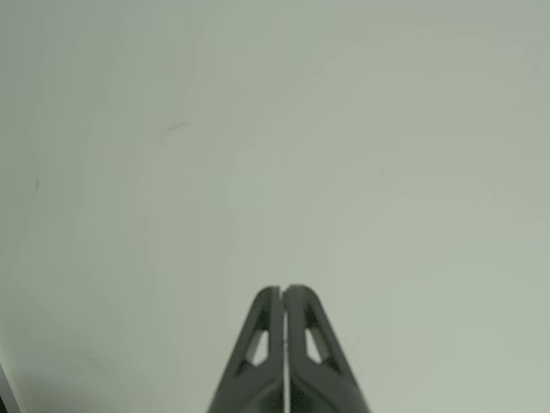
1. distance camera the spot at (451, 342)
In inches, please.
It's 27 in away.
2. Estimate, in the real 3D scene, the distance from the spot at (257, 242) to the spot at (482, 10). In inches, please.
It comes to 14 in.
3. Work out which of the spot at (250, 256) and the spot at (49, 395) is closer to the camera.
The spot at (250, 256) sits closer.
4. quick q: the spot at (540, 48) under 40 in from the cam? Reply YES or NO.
YES.
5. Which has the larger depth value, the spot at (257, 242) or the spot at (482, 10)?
The spot at (257, 242) is farther.
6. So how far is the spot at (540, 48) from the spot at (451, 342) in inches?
I get 16 in.
